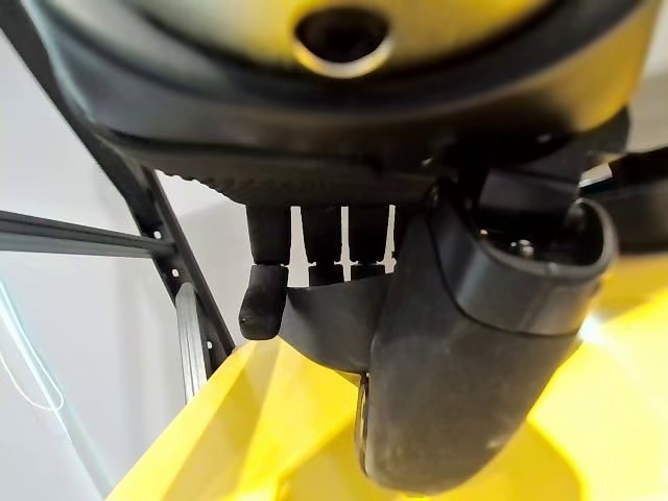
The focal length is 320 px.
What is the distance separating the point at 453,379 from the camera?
0.07 metres

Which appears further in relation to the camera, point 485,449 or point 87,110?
point 485,449

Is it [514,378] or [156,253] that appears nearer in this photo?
[514,378]

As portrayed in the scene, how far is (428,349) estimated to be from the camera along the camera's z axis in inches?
2.76

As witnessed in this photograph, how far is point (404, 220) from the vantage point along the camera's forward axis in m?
0.09

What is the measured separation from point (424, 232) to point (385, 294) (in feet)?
0.10

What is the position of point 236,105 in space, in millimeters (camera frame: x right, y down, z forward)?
(-17, -24, 49)

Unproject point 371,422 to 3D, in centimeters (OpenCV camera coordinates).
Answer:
(0.6, 4.6, 9.2)

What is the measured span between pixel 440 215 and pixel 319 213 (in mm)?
79

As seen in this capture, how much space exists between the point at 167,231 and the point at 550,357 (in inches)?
24.03

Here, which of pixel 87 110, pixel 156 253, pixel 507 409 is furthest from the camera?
pixel 156 253

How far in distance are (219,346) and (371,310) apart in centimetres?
58.7

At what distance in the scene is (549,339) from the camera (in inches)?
2.42

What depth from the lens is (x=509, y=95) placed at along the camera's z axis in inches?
1.91

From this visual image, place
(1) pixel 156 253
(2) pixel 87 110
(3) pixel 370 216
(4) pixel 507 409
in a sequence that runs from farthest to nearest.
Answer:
(1) pixel 156 253, (3) pixel 370 216, (4) pixel 507 409, (2) pixel 87 110

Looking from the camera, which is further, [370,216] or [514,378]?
[370,216]

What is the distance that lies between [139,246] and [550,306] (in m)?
0.53

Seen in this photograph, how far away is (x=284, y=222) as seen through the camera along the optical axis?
5.55 inches

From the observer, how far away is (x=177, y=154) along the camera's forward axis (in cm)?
5.7

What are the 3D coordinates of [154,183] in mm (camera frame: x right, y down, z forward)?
(-335, -139, 551)

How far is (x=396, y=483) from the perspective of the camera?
9.4 centimetres

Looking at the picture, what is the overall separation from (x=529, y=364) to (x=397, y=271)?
33mm

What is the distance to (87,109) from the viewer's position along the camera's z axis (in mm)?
50
